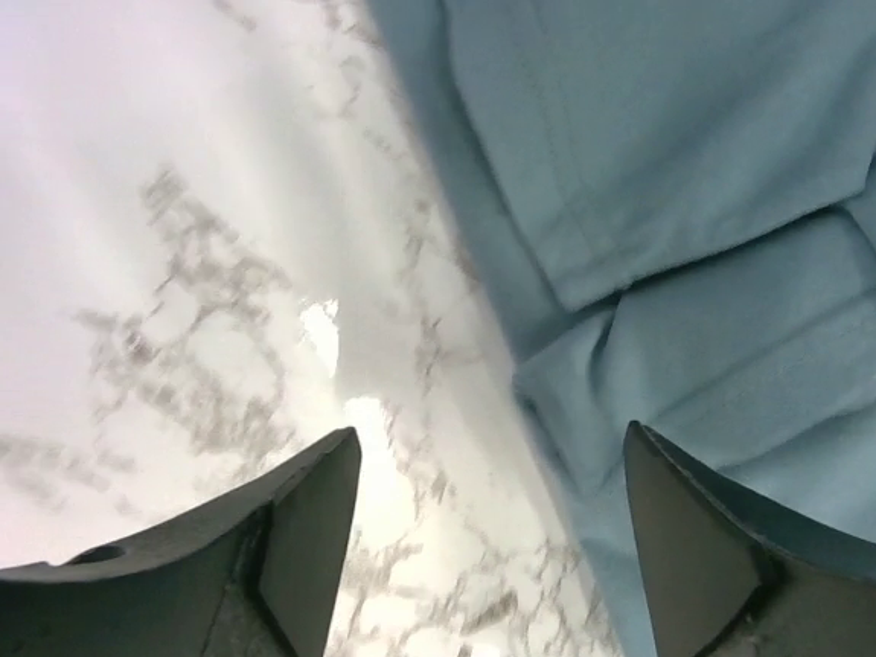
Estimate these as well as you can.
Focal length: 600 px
Input: Looking at the image, is the blue-grey cloth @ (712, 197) situated on the gripper's left or right?
Output: Right.
Input: How far ahead, along the approach direction, is the blue-grey cloth from the gripper fingers?
Output: 69 millimetres.
